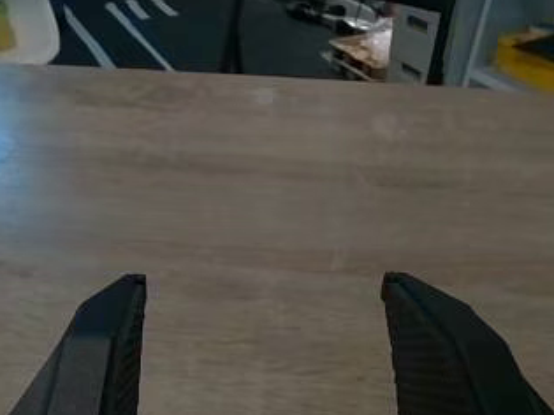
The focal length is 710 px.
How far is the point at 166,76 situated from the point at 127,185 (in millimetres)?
168

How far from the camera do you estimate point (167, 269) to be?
319 mm

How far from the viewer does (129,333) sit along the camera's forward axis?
0.09 metres

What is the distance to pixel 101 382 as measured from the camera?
0.252 ft

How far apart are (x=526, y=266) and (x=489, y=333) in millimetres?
262

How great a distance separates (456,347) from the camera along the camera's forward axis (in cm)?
8.7

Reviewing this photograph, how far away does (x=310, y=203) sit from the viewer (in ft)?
1.24

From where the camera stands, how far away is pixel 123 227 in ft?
1.14

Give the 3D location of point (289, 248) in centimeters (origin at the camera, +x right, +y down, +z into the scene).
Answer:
(0.5, 1.9, 33.9)

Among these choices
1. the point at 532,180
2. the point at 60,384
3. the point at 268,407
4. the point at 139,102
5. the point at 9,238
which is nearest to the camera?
the point at 60,384

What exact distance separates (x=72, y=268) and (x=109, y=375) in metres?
0.25

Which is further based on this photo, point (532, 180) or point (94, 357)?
point (532, 180)

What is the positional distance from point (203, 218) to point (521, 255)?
15.1 cm

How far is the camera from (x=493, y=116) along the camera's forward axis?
48.9 centimetres

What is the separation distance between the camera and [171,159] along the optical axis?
41.6 cm

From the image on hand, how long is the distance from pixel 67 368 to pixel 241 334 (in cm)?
20.8

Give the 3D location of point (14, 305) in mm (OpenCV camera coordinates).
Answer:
(-110, 41, 289)

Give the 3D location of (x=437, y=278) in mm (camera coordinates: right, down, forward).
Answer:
(69, 31, 324)

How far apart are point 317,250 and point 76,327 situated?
0.841 ft

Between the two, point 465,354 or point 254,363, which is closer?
point 465,354

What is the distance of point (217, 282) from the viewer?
1.028ft

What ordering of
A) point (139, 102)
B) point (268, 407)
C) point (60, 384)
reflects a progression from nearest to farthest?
point (60, 384) < point (268, 407) < point (139, 102)

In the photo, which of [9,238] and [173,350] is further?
[9,238]
